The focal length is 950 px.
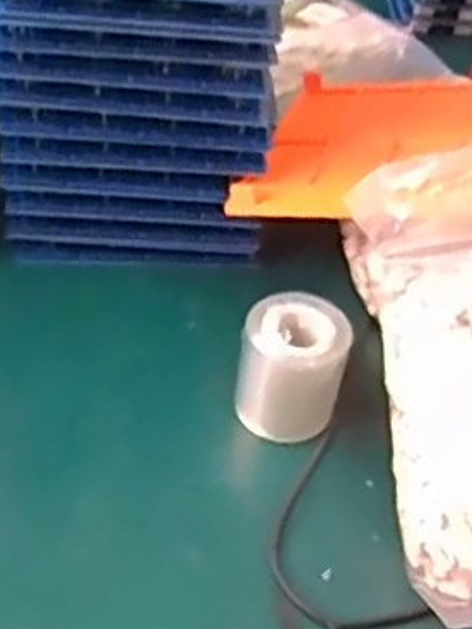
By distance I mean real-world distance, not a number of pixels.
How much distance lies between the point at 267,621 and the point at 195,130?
0.976ft

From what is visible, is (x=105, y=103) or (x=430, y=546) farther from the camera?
(x=105, y=103)

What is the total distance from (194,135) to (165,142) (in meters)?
0.018

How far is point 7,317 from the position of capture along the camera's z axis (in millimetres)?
599

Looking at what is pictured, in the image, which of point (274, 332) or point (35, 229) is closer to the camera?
point (274, 332)

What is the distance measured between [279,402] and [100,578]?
0.443ft

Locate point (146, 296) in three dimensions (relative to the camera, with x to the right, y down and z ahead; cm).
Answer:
(-5.9, -1.1, 62.9)

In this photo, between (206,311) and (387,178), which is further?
(206,311)

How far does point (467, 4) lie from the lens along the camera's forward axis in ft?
2.998

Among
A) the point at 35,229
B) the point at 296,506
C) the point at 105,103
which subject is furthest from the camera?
the point at 35,229

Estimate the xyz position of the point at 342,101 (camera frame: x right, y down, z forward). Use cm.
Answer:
(7.7, -15.4, 71.8)

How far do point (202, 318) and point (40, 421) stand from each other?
13.9 cm

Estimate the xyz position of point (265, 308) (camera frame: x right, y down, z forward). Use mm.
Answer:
(16, -3, 524)

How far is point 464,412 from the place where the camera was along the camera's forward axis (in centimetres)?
46.4

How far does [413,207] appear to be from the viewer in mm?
465

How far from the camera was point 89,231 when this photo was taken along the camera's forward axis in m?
0.632

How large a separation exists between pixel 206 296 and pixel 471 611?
27.6cm

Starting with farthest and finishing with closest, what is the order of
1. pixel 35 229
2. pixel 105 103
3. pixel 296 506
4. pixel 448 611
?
1. pixel 35 229
2. pixel 105 103
3. pixel 296 506
4. pixel 448 611

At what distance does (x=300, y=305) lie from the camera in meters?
0.530

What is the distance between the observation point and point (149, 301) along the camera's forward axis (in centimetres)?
62.5

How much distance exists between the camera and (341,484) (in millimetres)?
517

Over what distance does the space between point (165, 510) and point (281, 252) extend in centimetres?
22.7

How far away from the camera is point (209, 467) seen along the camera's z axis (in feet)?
1.734
